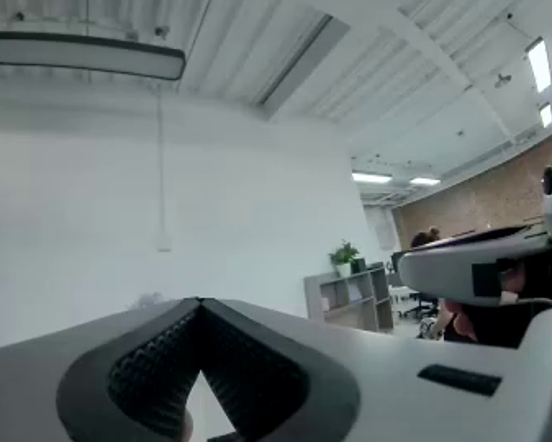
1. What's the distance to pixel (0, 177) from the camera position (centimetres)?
Close to 88.8 cm.
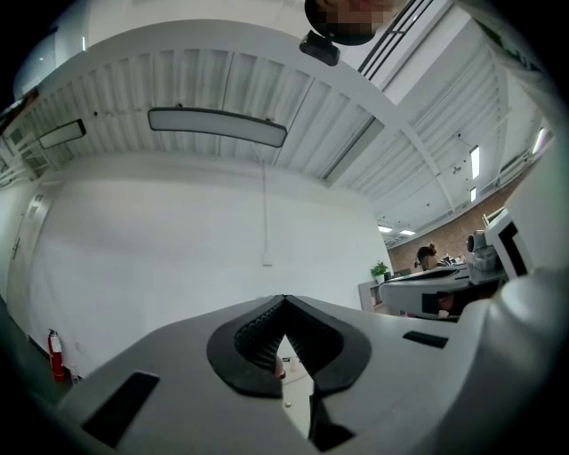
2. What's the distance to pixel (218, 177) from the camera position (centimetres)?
Close to 132.7 cm.
